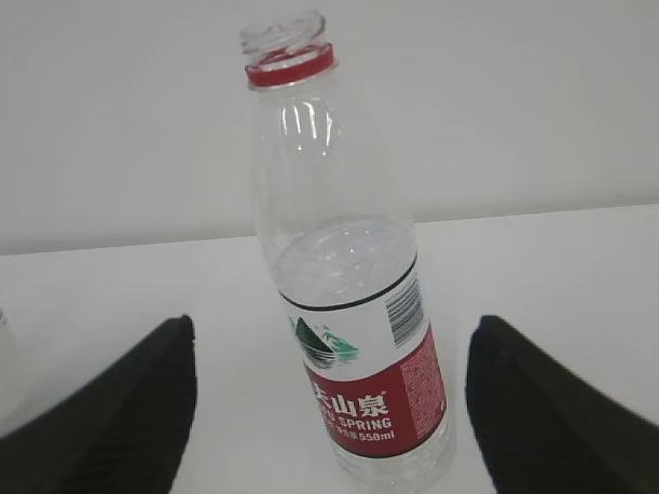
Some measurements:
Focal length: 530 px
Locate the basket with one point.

I'd need a view that shows the basket, and this one doesn't.

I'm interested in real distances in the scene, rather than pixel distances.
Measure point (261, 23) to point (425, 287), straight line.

24.2 cm

